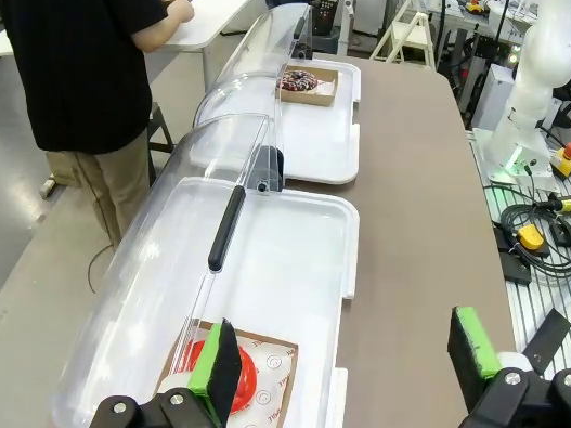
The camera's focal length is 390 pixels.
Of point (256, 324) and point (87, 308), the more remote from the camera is point (87, 308).
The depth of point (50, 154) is 178.5cm.
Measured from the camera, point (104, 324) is 32.3cm away.
